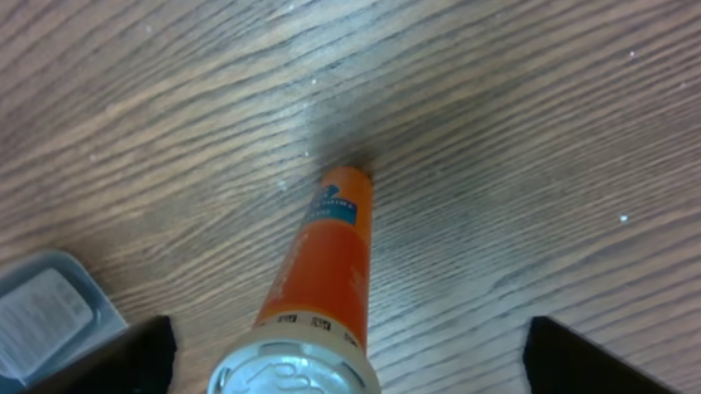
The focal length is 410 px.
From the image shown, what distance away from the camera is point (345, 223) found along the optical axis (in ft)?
0.46

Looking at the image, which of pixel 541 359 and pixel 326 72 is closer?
pixel 541 359

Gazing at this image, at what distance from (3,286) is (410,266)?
0.658 feet

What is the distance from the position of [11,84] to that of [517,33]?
247 millimetres

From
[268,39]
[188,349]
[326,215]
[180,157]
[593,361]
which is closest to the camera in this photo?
[593,361]

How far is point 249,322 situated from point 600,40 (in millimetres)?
228

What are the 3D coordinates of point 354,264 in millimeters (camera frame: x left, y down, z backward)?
(-1, 19, -117)

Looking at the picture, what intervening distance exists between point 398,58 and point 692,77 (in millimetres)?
130

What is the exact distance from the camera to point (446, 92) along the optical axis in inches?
7.45

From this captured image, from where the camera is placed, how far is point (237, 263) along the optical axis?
8.87 inches

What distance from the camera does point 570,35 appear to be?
17.8 centimetres

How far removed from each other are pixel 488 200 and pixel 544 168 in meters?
0.03

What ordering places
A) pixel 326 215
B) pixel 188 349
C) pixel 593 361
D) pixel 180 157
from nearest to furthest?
pixel 593 361
pixel 326 215
pixel 180 157
pixel 188 349

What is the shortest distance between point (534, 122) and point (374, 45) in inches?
3.25

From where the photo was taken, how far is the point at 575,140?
0.19 m

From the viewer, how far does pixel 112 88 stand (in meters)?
0.20

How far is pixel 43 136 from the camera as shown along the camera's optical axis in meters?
0.21

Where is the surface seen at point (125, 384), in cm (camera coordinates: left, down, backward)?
(4.2, 3.5, -7.6)

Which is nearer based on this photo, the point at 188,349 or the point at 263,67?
the point at 263,67

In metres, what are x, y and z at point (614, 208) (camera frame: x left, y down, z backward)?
(-0.130, 0.006, -0.202)

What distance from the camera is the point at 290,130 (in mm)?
200

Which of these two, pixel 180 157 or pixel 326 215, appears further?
pixel 180 157

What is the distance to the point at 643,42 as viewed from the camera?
0.18 m
